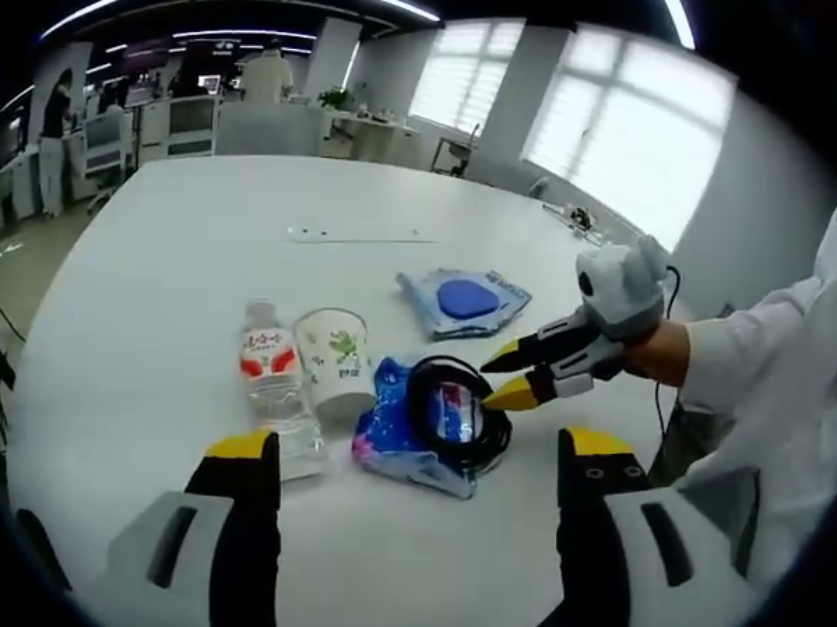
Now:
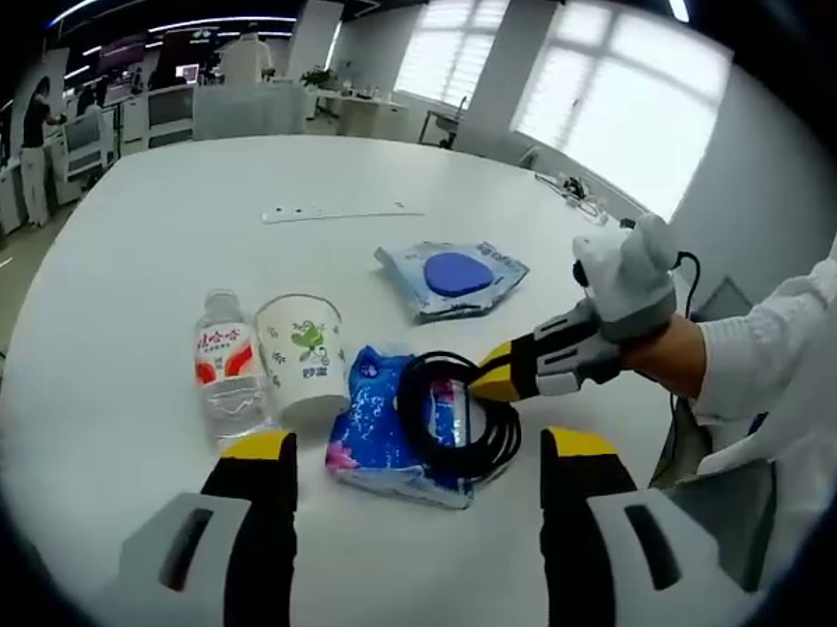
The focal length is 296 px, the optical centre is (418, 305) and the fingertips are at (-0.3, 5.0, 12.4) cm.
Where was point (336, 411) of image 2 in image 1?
[361, 409]
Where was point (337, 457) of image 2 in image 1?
[361, 446]
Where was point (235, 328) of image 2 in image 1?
[278, 333]
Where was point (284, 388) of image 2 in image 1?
[321, 386]
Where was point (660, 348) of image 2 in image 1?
[652, 344]
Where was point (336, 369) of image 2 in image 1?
[365, 372]
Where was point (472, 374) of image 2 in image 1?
[480, 385]
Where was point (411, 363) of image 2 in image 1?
[419, 366]
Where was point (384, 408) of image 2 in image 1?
[402, 409]
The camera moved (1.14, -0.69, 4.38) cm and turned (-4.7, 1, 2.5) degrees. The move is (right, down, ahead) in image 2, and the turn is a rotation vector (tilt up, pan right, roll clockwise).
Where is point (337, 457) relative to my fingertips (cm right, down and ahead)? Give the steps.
Same point in image 1: (361, 446)
Lens distortion: too large to triangulate
Estimated depth ≈ 18.4 cm
Right of the camera ≈ -5.8 cm
Down from the camera ≈ 10.8 cm
From the fingertips = (right, down, depth) - fingertips = (-5.8, 10.8, 18.4) - (-0.3, 5.0, 12.4) = (-5.5, 5.8, 6.0) cm
Would closing now pinch that exact spot? no
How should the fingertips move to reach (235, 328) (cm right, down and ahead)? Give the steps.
Same point in image 1: (278, 333)
Lens distortion: too large to triangulate
Estimated depth ≈ 18.2 cm
Right of the camera ≈ -13.2 cm
Down from the camera ≈ 1.7 cm
From the fingertips = (right, down, depth) - fingertips = (-13.2, 1.7, 18.2) - (-0.3, 5.0, 12.4) = (-12.9, -3.3, 5.8) cm
Would closing now pinch that exact spot? no
